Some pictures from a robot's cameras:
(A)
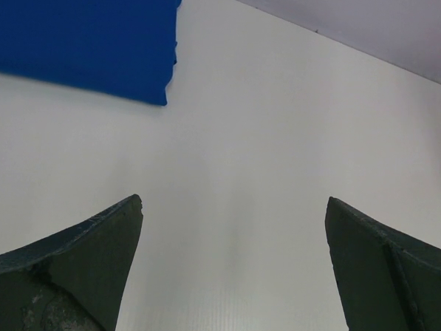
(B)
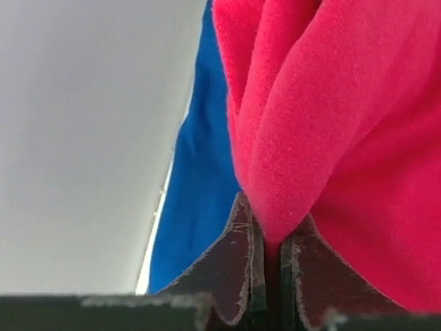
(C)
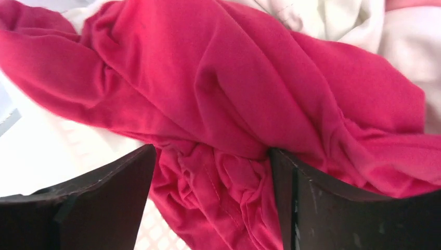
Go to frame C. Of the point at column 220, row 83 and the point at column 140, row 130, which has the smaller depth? the point at column 220, row 83
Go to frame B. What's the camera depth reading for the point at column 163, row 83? 0.363 m
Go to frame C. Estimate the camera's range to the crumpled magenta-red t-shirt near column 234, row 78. 0.117 m
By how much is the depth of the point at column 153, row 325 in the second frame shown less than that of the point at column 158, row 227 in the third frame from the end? 0.318 m
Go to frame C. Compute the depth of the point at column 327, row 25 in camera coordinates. 0.123 m
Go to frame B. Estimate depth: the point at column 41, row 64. 0.293 m
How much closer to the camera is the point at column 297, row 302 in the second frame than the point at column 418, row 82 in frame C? 0.042 m
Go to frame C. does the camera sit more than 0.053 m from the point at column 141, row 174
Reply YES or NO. YES
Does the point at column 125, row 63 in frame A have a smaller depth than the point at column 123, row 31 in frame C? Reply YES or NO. NO
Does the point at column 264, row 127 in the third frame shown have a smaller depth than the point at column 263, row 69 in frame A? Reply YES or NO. YES
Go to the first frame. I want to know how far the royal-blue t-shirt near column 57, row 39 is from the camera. 0.368 m
